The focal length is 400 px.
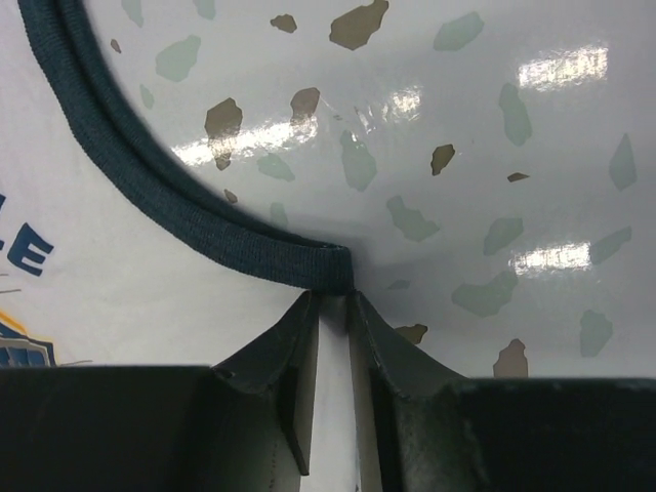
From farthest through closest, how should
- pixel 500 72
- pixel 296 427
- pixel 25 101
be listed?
1. pixel 25 101
2. pixel 500 72
3. pixel 296 427

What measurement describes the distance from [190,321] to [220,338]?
1.6cm

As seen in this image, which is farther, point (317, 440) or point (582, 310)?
point (317, 440)

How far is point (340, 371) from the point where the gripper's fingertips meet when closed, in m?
0.04

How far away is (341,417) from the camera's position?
0.570 ft

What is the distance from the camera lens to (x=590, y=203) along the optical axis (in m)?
0.12

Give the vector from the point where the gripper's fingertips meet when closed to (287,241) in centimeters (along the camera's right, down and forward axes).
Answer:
(-1.7, -2.2, 0.3)

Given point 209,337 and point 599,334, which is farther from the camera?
point 209,337

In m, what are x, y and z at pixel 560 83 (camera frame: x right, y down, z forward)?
(0.063, -0.047, 0.111)

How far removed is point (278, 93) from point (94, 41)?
0.07 m

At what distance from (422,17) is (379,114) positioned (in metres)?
0.03

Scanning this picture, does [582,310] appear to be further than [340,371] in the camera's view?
No

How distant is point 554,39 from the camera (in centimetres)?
10.8

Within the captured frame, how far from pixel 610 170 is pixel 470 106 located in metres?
0.04

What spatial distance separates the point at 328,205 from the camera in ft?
0.47

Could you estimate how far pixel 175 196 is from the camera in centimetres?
15.6

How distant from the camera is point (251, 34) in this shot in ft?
0.43

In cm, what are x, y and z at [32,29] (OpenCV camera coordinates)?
(-11.2, -8.3, 14.8)

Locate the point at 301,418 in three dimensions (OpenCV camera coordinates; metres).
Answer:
(-0.007, 0.034, 0.081)

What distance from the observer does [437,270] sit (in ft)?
0.46

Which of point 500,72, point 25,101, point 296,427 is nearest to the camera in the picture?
point 296,427

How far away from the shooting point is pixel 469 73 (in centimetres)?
11.7

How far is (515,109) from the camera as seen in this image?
11.7 cm

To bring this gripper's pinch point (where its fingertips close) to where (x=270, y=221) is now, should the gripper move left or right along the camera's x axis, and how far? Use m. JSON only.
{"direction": "left", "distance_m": 0.023}

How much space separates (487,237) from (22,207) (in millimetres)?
202

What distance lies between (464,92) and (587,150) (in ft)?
0.13

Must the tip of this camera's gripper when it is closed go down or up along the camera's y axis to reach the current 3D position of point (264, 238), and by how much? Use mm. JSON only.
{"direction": "up", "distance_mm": 23}
